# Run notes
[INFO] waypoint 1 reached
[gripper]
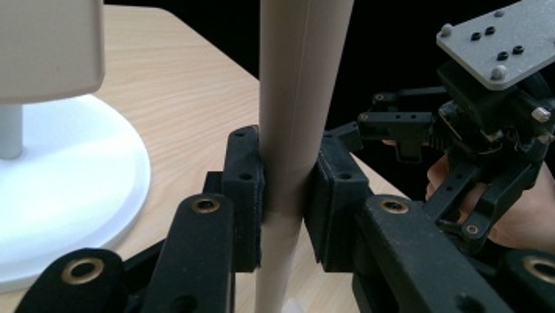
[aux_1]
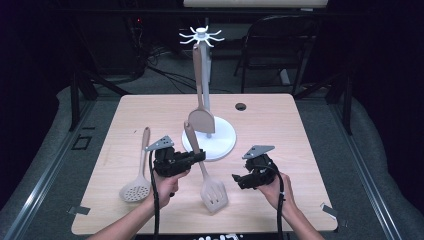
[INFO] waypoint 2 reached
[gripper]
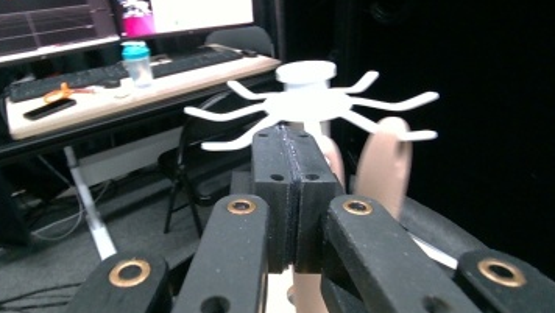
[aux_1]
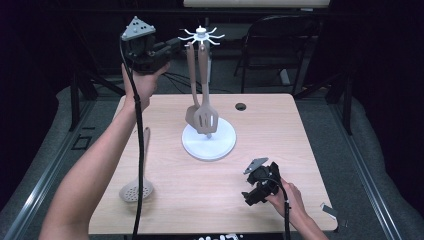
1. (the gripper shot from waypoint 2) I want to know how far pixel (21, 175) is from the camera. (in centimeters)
170.0 centimetres
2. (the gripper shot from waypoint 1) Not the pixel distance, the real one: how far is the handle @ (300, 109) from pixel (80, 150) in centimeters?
25.2 centimetres
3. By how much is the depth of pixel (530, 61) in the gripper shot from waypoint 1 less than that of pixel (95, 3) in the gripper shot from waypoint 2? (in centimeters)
112.9 centimetres
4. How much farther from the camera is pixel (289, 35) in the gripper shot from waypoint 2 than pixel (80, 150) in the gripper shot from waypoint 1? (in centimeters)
97.4 centimetres
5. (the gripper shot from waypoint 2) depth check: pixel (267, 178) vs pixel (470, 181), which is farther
pixel (470, 181)
